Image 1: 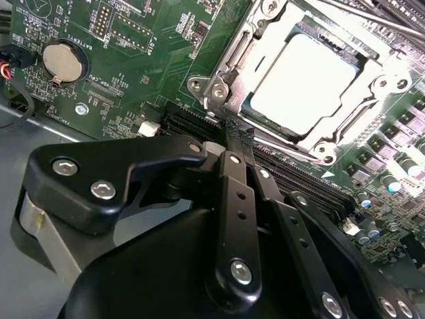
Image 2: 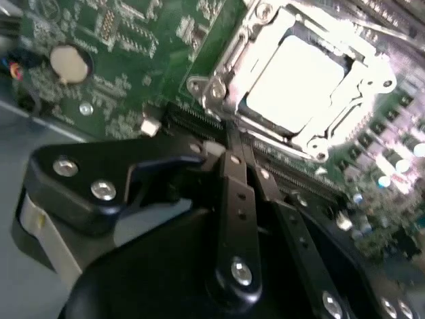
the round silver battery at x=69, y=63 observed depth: 14.6 cm
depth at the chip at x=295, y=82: 14.5 cm
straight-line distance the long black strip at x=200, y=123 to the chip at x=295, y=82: 6.0 cm
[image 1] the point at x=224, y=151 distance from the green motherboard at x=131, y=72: 7.0 cm
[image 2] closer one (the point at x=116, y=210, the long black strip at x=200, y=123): the point at x=116, y=210
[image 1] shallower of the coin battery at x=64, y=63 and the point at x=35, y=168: the point at x=35, y=168
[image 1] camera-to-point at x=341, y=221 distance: 18.1 cm
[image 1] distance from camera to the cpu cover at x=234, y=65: 13.4 cm
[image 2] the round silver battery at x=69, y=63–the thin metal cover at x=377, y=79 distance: 16.9 cm
